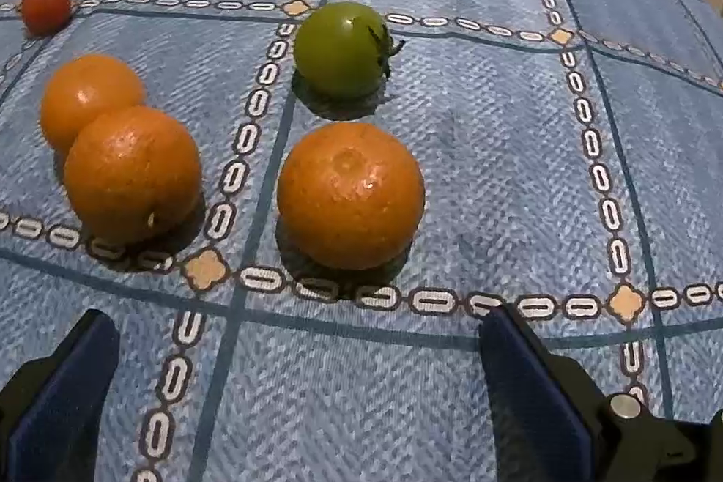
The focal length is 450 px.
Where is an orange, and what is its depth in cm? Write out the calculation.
Location: (348, 185)
Edges: (277, 196), (424, 196)
Span in pixels = 424 - 277 = 147 px
Real span ≈ 3.6 cm
Distance from the camera = focal length × real span / span in pixels = 450 × 3.6 / 147 = 11.0 cm
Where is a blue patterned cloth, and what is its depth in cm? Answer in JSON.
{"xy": [299, 472], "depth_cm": 9.0}
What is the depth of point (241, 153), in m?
0.145
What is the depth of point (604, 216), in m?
0.124
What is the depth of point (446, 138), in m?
0.146
